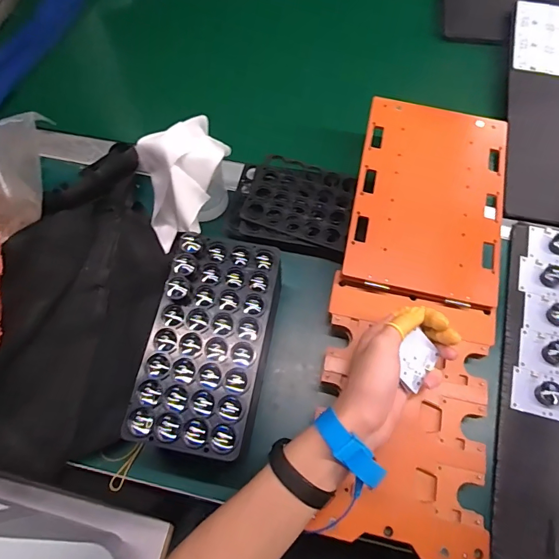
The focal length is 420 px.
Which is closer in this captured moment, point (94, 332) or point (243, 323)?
point (243, 323)

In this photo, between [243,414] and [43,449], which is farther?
[43,449]

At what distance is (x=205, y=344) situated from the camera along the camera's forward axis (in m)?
0.374

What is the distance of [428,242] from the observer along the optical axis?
0.444m

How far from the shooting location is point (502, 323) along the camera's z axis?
0.457 meters

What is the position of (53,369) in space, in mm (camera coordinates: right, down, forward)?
(-233, 93, 429)

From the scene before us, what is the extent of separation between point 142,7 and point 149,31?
0.138 feet

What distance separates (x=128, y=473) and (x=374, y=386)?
260mm

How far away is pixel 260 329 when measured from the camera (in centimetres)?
38.0

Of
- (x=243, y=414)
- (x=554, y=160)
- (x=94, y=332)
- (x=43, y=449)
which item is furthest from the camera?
(x=554, y=160)

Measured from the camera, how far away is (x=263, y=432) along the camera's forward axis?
0.424 meters

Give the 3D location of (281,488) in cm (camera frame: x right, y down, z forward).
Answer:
(0.2, 16.6, 33.1)

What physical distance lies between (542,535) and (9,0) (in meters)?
1.040

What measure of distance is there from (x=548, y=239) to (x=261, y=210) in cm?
33.8

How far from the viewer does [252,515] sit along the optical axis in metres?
0.325

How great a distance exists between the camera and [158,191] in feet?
1.541

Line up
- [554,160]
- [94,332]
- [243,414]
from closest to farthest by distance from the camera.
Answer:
[243,414] < [94,332] < [554,160]

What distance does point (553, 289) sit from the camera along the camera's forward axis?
0.467m

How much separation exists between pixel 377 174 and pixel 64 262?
36.2 centimetres

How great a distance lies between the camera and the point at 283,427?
42.8 cm

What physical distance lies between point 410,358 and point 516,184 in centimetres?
39.8

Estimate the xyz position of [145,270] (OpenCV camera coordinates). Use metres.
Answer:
(-0.157, -0.011, 0.488)
